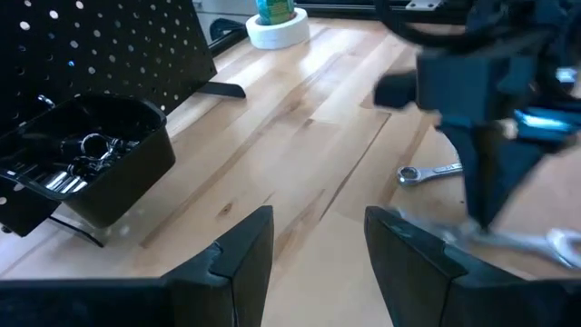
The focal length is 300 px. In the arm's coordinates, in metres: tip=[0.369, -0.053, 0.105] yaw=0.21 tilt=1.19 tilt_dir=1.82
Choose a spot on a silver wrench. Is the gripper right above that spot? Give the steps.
Silver wrench: at (412, 175)
Spot straight below the gripper: below the picture
Error right in the picture ≈ 0.088 m
Error up in the picture ≈ 0.127 m
Picture right, in the arm's axes = (cos(yaw), sin(yaw)) = (cos(0.21), sin(0.21)) = (0.978, 0.208)
Picture up, in the arm's axes = (-sin(yaw), cos(yaw)) = (-0.208, 0.978)
Move = error right × picture right + error up × picture up = 0.088 × (0.978, 0.208) + 0.127 × (-0.208, 0.978) = (0.060, 0.143) m
Goal = tip + move = (0.369, -0.053) + (0.060, 0.143) = (0.429, 0.090) m
Distance to move = √(0.060² + 0.143²) = 0.155 m
Lined up (within 0.02 m)? 0.155 ≥ 0.02, so no
